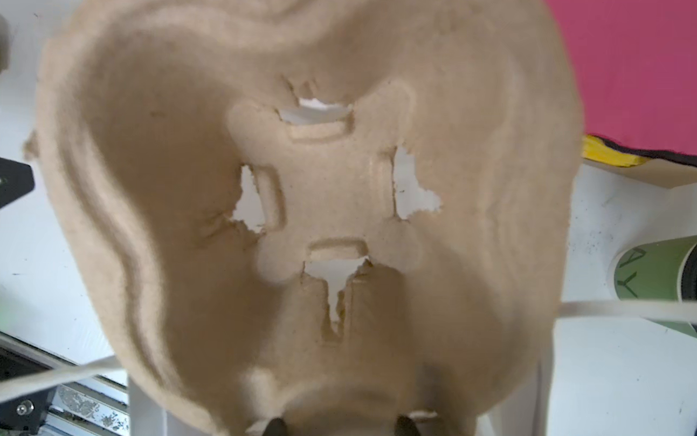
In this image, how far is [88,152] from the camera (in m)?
0.064

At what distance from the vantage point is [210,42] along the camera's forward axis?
6.2 centimetres

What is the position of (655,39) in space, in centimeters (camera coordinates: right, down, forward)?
(27.0, -14.7, 33.0)

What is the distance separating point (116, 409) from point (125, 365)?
381mm

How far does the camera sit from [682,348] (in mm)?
353

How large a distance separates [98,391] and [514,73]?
473 millimetres

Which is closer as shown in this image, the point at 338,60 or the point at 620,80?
the point at 338,60

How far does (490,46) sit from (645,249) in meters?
0.358

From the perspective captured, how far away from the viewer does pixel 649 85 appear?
0.328 m

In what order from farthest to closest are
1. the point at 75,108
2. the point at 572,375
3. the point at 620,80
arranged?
the point at 572,375 > the point at 620,80 > the point at 75,108

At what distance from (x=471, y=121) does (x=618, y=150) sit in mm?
337

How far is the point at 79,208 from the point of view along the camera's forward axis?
6.7 cm

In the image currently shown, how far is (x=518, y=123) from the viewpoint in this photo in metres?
0.069

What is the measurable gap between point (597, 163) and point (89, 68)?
0.417m

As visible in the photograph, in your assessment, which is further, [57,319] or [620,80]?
[57,319]

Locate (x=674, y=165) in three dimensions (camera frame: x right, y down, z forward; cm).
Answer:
(28.2, -4.2, 32.1)

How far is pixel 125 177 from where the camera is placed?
7.0 cm

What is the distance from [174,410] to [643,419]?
0.441m

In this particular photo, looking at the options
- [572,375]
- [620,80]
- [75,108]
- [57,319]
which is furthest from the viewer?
[57,319]

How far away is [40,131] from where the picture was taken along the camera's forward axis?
0.063 m

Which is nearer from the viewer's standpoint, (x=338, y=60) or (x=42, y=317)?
(x=338, y=60)

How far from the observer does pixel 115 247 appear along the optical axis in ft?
0.234

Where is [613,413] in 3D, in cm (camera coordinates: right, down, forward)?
(25.6, 17.8, 35.0)
